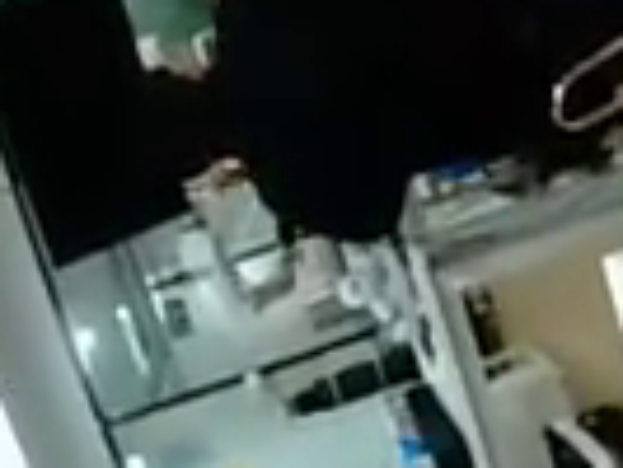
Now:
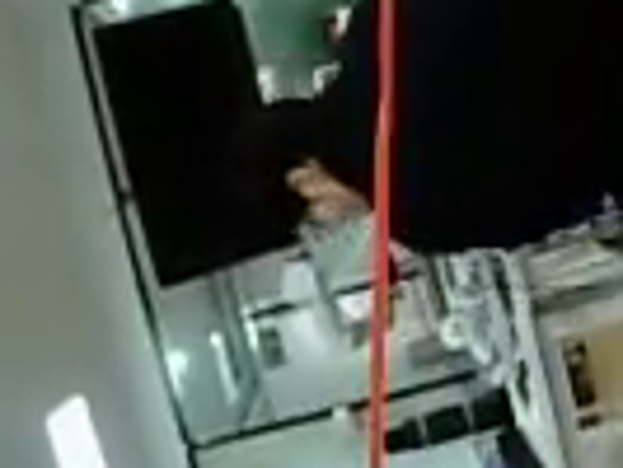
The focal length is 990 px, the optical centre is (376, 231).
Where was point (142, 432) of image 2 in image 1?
[56, 413]
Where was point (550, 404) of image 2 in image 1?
[455, 358]
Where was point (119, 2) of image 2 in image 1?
out of view
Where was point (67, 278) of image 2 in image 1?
out of view
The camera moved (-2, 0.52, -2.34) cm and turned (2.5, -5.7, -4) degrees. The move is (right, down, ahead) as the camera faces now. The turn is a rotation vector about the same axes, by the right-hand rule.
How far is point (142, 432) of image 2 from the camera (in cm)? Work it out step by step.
Same point in image 1: (56, 413)
Lens distortion: too large to triangulate
Depth by eye ≈ 581.0 cm
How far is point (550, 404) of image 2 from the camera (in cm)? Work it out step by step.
Same point in image 1: (455, 358)
Lens distortion: small
Without the rotation = (455, 358) rotated by (-2.5, 5.7, 4) degrees = (545, 413)
Parallax in y = 413 − 404 = 9 px, too small to triangulate
Depth by eye ≈ 189.4 cm
